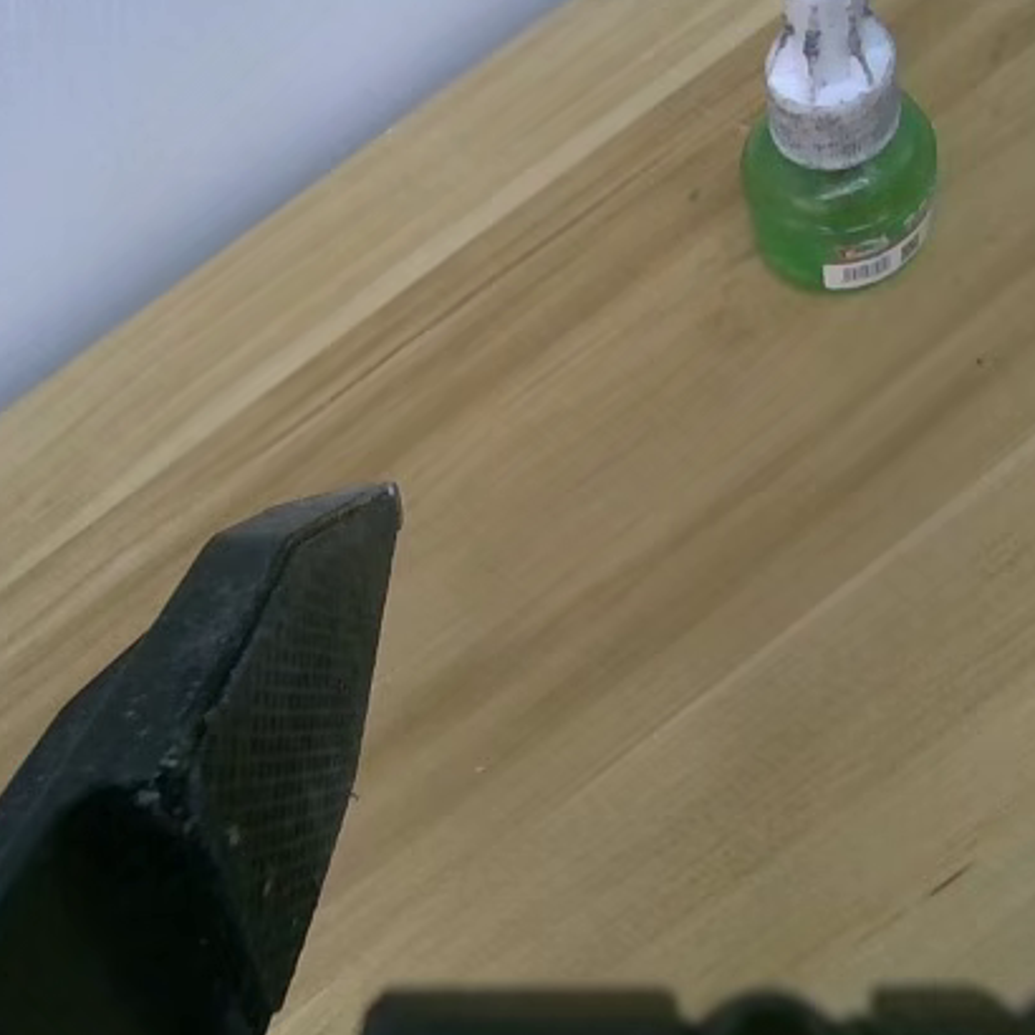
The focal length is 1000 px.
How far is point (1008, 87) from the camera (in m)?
0.26
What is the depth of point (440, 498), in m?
0.26
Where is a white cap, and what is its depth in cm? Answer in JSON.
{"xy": [831, 61], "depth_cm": 19.2}
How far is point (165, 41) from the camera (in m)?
0.25
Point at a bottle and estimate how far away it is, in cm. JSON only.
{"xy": [841, 147], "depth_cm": 20.5}
